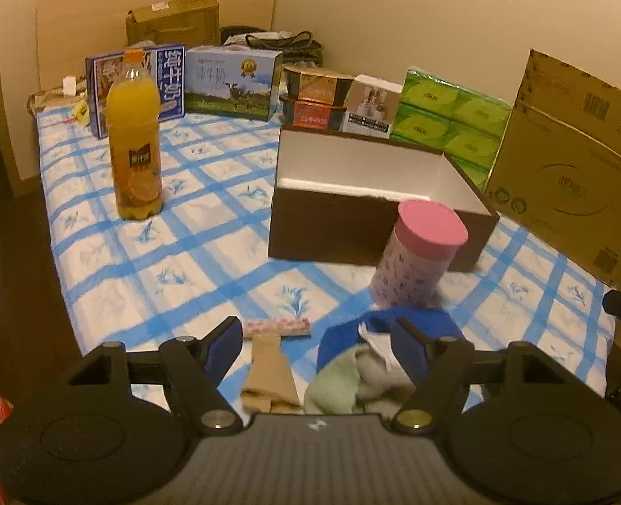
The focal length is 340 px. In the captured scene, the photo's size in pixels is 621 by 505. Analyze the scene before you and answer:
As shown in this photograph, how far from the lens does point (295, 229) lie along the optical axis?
1.471 feet

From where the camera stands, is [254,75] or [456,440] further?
[254,75]

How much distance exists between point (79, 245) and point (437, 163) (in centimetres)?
68.2

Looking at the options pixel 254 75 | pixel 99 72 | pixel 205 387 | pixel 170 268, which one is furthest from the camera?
pixel 254 75

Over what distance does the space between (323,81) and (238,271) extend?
626 millimetres

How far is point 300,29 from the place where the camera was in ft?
5.065

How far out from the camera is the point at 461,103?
655 mm

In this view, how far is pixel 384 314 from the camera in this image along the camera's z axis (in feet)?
1.157

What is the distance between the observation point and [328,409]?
27.8cm

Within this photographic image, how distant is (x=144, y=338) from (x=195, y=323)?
0.065 meters

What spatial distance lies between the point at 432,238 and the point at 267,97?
722 mm

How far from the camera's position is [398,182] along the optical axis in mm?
674

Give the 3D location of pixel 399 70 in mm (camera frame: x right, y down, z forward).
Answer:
(386, -792, 1270)

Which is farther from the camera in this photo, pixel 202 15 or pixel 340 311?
pixel 202 15

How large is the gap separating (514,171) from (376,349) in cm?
60.3

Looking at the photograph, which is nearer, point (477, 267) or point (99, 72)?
point (477, 267)

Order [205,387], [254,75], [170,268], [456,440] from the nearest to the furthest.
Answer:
1. [456,440]
2. [205,387]
3. [170,268]
4. [254,75]

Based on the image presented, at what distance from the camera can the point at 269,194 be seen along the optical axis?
61.1 centimetres

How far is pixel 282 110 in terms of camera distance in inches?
39.81

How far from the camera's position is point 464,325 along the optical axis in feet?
1.400

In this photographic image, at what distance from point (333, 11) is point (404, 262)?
1.548 m

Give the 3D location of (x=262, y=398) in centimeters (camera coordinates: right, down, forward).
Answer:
(-4.6, 13.9, 29.6)

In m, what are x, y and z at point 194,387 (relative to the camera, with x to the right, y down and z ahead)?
(-0.028, 0.033, 0.073)
